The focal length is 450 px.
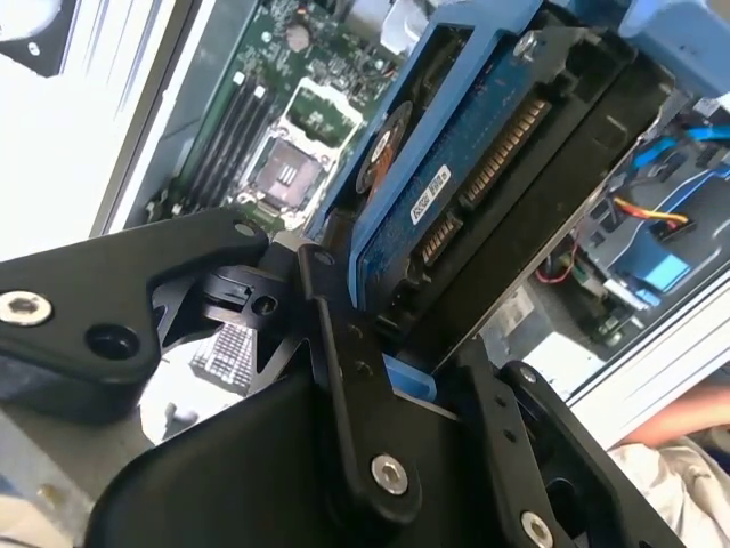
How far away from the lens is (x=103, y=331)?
0.068 metres

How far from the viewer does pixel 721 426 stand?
105.4 cm

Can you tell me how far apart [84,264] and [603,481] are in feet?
0.346

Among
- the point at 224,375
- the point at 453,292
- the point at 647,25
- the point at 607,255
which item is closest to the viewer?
the point at 647,25

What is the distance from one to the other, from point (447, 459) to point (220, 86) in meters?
0.419

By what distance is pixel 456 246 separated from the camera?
0.099m

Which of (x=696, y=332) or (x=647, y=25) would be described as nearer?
(x=647, y=25)

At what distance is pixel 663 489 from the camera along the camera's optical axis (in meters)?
0.778

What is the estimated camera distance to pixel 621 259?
38.0 centimetres

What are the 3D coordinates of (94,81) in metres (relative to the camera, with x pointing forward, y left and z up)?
(0.442, 0.265, 0.187)

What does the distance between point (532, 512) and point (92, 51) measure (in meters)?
0.521

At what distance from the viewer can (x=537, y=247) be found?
0.306ft

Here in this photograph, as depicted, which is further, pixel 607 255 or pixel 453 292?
pixel 607 255

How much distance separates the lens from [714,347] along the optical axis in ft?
1.209

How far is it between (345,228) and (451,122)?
0.049 meters

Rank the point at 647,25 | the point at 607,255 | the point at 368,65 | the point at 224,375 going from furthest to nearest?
the point at 224,375, the point at 368,65, the point at 607,255, the point at 647,25

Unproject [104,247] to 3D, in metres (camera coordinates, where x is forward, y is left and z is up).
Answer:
(0.081, 0.047, 0.004)

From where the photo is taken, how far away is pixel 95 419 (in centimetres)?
6.3

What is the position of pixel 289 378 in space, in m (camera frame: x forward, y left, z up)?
(0.086, 0.014, -0.020)

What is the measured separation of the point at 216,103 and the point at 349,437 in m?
0.425

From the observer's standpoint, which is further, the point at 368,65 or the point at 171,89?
the point at 368,65

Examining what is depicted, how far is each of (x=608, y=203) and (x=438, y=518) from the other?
14.95 inches

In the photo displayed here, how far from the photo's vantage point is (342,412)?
0.236 ft
